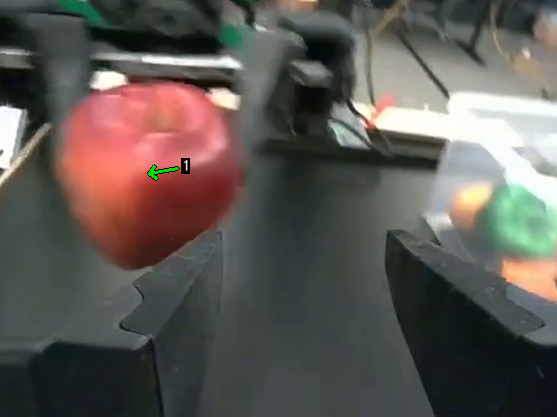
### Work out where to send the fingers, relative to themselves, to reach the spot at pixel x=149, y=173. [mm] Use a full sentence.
Using the gripper's own axes, the move from the fingertips to the spot at pixel x=149, y=173 is 51 millimetres to the left, 10 millimetres up and 34 millimetres forward.

